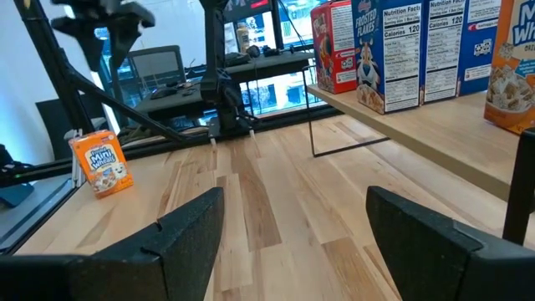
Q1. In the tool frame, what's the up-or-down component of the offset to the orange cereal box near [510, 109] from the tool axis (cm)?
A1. up 1.4cm

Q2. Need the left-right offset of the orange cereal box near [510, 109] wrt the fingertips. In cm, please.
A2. right 16.4cm

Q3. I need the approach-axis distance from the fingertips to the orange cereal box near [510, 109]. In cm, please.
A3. ~10.0cm

